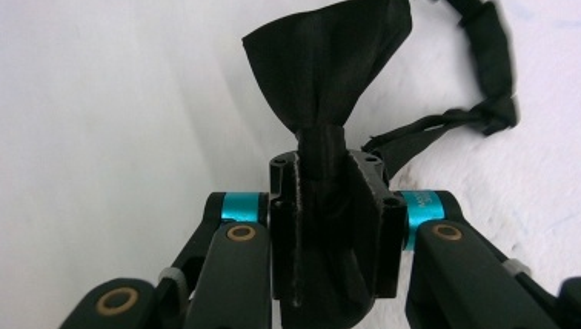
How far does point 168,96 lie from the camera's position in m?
0.142

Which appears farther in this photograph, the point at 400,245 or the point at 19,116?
the point at 19,116

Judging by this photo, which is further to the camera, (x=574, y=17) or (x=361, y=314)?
(x=574, y=17)

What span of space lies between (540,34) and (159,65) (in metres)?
0.176

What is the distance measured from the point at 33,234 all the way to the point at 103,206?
28mm

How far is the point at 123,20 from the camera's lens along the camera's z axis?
150 mm

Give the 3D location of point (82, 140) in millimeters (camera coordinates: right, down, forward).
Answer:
(-85, -10, 136)

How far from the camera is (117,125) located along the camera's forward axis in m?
0.138

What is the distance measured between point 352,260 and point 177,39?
0.121 m

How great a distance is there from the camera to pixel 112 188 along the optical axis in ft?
0.433

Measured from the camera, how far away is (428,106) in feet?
0.474

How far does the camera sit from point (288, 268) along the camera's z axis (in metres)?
0.080

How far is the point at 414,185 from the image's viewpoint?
0.423ft

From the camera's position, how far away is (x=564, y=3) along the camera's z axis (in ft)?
0.532

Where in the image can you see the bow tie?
(328, 68)

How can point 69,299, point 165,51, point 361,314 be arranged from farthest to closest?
point 165,51, point 69,299, point 361,314

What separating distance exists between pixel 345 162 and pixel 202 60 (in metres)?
0.085

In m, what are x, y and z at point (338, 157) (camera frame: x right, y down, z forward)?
(0.014, -0.002, 0.097)
